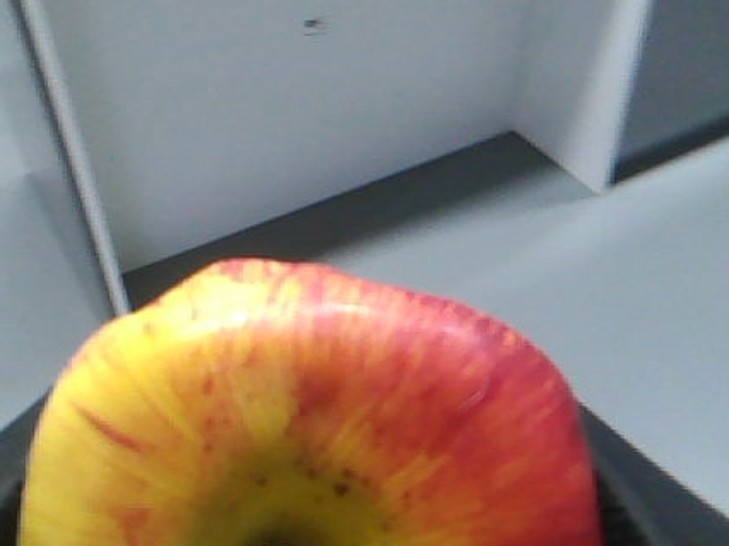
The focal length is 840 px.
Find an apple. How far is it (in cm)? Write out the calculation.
Pixel: (305, 469)
Edges: (28, 468), (591, 468)
Span in pixels = 591 - 28 = 563 px
Real span ≈ 6.2 cm
Depth = focal length × real span / span in pixels = 840 × 6.2 / 563 = 9.3 cm
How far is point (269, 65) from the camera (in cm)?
168.7
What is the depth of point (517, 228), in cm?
189.7
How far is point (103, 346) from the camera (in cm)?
9.8
